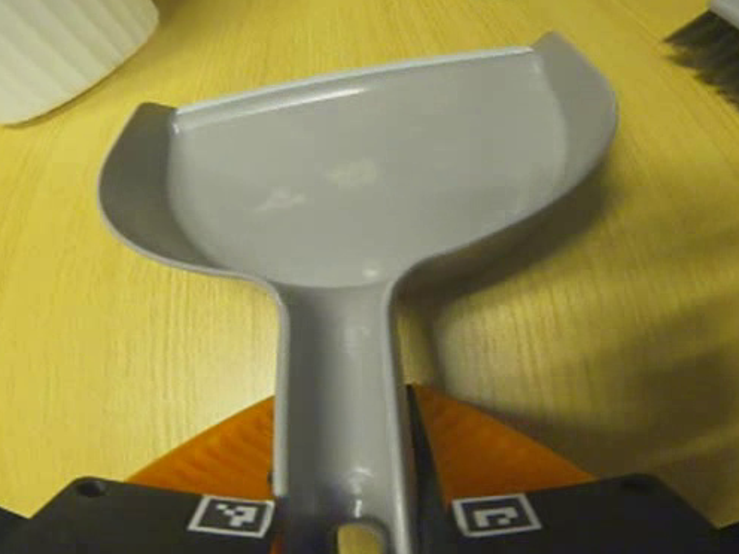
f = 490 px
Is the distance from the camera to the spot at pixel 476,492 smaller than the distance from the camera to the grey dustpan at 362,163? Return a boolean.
True
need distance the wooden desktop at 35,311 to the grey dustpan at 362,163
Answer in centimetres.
About 18.5 cm.
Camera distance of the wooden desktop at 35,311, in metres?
About 0.199 m.
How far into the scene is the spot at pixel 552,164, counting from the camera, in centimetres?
About 18.0 cm.
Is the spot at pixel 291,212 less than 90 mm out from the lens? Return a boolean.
False
